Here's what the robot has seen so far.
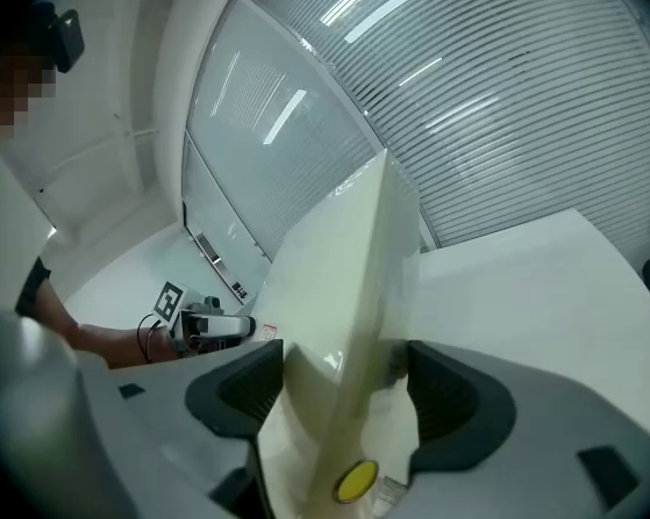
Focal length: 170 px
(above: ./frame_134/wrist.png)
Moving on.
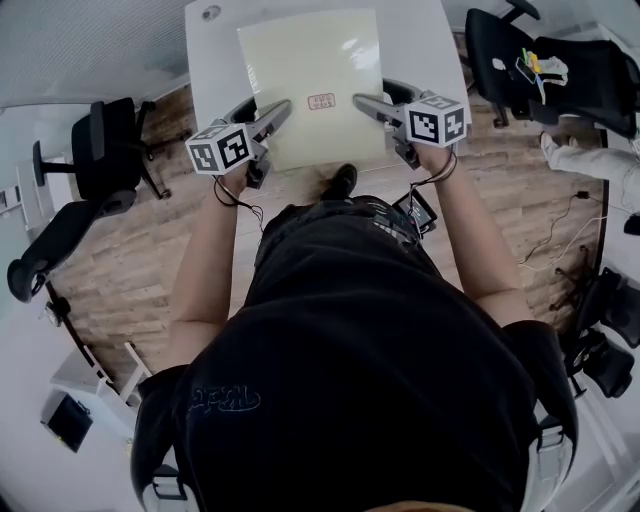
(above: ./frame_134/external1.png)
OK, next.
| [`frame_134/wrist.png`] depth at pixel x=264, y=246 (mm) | 1234 |
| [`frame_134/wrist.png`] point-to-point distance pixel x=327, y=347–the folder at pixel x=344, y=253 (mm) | 57 |
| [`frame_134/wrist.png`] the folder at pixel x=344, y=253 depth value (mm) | 112 |
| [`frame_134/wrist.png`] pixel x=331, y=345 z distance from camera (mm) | 90 |
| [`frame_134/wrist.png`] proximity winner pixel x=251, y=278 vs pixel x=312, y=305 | pixel x=312, y=305 |
